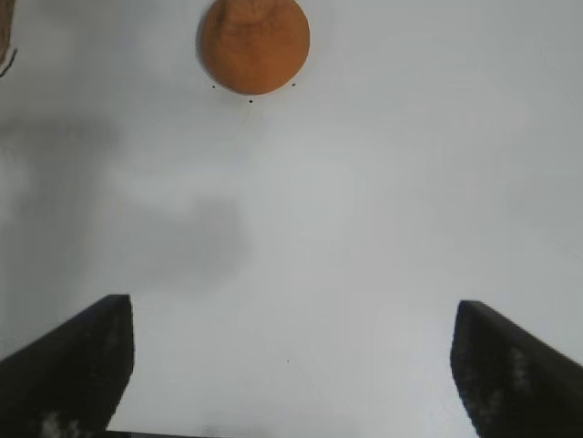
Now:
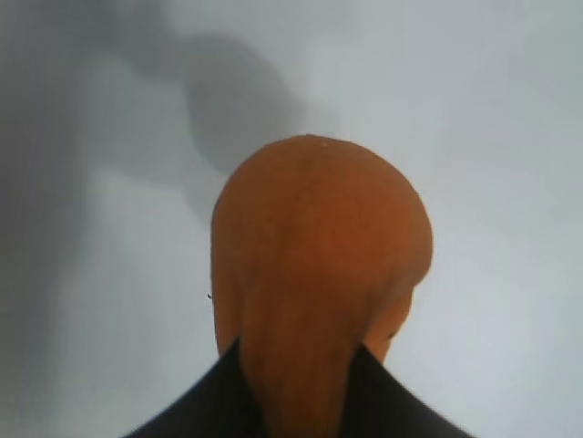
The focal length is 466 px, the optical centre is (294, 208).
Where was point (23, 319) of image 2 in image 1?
[56, 70]
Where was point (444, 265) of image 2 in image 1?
[356, 19]
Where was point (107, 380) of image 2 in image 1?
[117, 115]
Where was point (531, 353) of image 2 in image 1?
[419, 80]
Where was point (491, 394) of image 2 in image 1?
[395, 110]
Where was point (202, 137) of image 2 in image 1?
out of view
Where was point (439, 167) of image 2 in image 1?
out of view
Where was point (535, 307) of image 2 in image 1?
[418, 47]
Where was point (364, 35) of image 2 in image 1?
out of view
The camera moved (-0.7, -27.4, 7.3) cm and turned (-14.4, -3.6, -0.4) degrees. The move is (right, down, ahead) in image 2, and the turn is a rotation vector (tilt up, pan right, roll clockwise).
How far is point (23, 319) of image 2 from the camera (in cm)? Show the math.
In image 1: (56, 70)
Lens distortion: small
With the camera's turn undone = (56, 70) rotated by (14.4, 3.6, 0.4) degrees = (69, -66)
Parallax in y = -66 - 319 = -385 px
Pixels from centre = -66 - 208 = -274 px
Depth = (focal length · move down - pixels from centre · move ahead) / parallax = (466 · (-27.4) - (-274) · 7.3) / (-385) = (-12768.4 - (-2000.2)) / (-385) = -10768.2 / (-385) = 28.0 cm
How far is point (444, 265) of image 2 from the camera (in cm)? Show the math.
In image 1: (356, 19)
Lens distortion: small
With the camera's turn undone = (356, 19) rotated by (14.4, 3.6, 0.4) degrees = (400, -139)
Parallax in y = -139 - 265 = -404 px
Pixels from centre = -139 - 208 = -347 px
Depth = (focal length · move down - pixels from centre · move ahead) / parallax = (466 · (-27.4) - (-347) · 7.3) / (-404) = (-12768.4 - (-2533.1)) / (-404) = -10235.3 / (-404) = 25.3 cm
